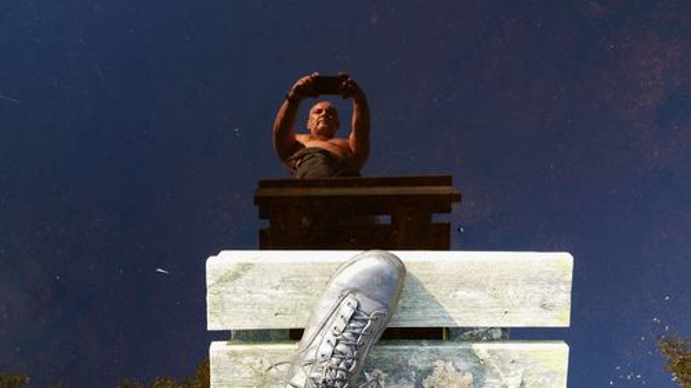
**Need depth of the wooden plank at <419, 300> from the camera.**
Around 108.0cm.

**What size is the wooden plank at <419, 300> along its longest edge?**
It comes to about 55.0cm.

